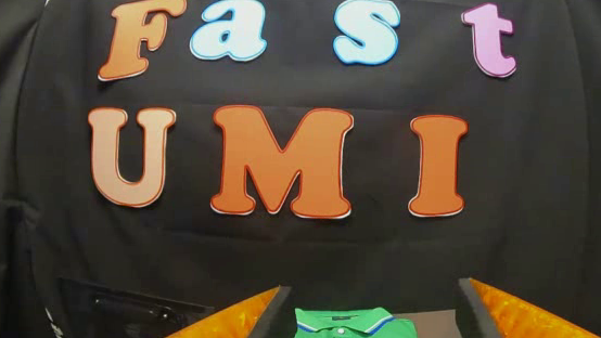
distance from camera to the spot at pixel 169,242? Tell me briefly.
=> 97.3 cm or so.
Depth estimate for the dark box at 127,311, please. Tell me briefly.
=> The depth is 61.9 cm.
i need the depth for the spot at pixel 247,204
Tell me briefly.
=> About 95.8 cm.
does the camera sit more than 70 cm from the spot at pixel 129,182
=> yep
